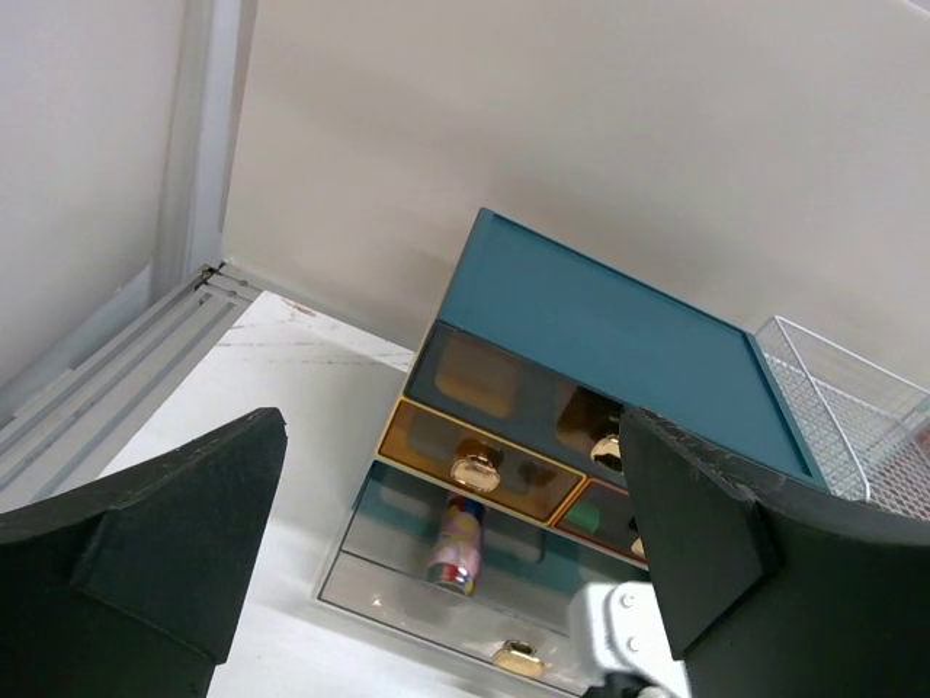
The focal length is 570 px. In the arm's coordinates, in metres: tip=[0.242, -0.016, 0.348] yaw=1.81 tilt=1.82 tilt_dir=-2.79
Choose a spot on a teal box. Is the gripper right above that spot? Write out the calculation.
Teal box: pixel (544, 335)
Spot straight below the gripper: below the picture
Gap right in the picture ≈ 0.110 m
Gap up in the picture ≈ 0.250 m
Picture right, in the arm's axes = (cos(yaw), sin(yaw)) = (cos(1.81), sin(1.81)) = (-0.237, 0.972)
Picture up, in the arm's axes = (-sin(yaw), cos(yaw)) = (-0.972, -0.237)
Move = gap right × picture right + gap up × picture up = 0.110 × (-0.237, 0.972) + 0.250 × (-0.972, -0.237) = (-0.269, 0.048) m
Goal = tip + move = (0.242, -0.016) + (-0.269, 0.048) = (-0.027, 0.032) m
Distance to move = √((-0.269)² + 0.048²) = 0.273 m
Lined up (within 0.02 m)? 0.273 ≥ 0.02, so no
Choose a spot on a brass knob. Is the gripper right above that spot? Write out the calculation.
Brass knob: pixel (515, 658)
Spot straight below the gripper: below the picture
Gap right in the picture ≈ 0.164 m
Gap up in the picture ≈ 0.104 m
Picture right, in the arm's axes = (cos(yaw), sin(yaw)) = (cos(1.81), sin(1.81)) = (-0.237, 0.972)
Picture up, in the arm's axes = (-sin(yaw), cos(yaw)) = (-0.972, -0.237)
Move = gap right × picture right + gap up × picture up = 0.164 × (-0.237, 0.972) + 0.104 × (-0.972, -0.237) = (-0.140, 0.135) m
Goal = tip + move = (0.242, -0.016) + (-0.140, 0.135) = (0.102, 0.119) m
Distance to move = √((-0.140)² + 0.135²) = 0.194 m
Lined up (within 0.02 m)? 0.194 ≥ 0.02, so no
